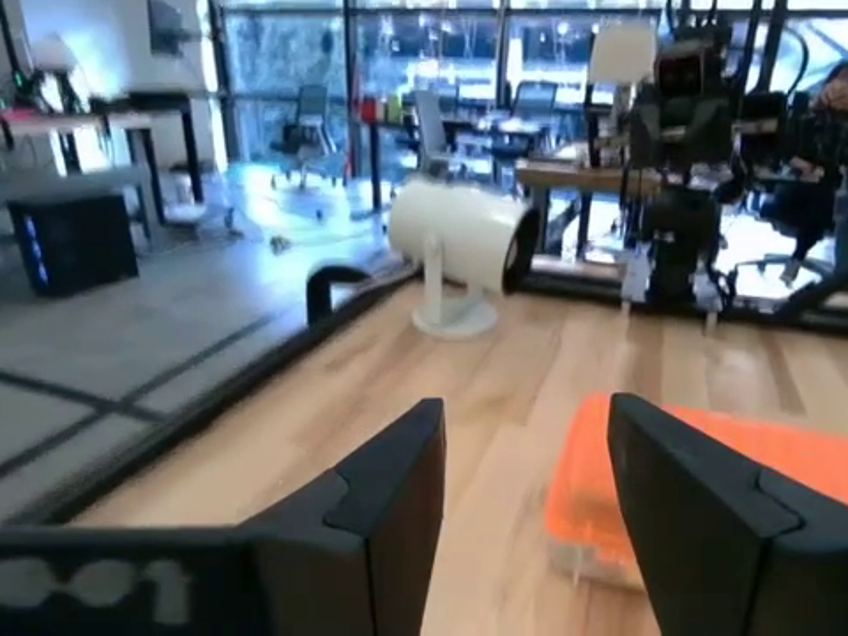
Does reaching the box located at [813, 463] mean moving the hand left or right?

right

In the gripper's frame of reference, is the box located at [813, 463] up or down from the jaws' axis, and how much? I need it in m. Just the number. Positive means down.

0.146

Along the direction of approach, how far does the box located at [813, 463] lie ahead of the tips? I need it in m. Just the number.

0.205

